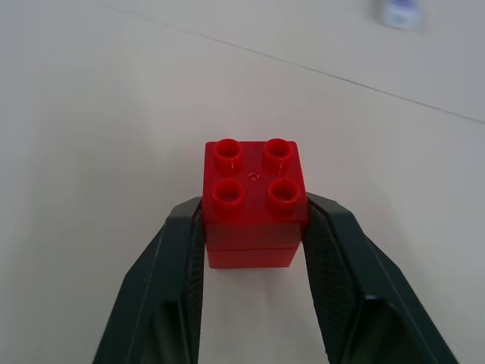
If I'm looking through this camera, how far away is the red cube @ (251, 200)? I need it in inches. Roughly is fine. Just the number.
3
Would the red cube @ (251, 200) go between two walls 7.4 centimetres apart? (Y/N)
Y
